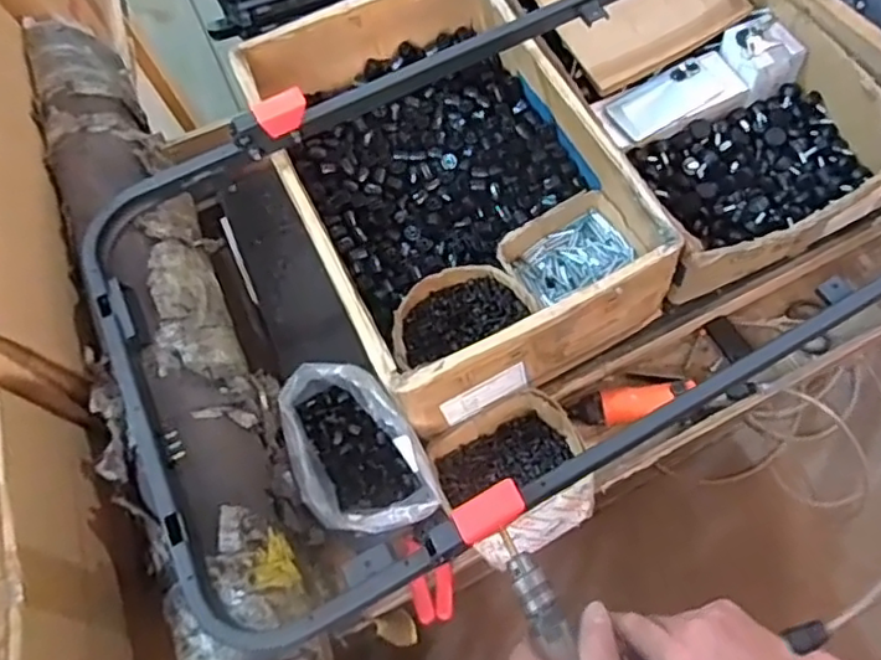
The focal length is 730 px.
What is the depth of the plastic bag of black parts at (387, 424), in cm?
79.3
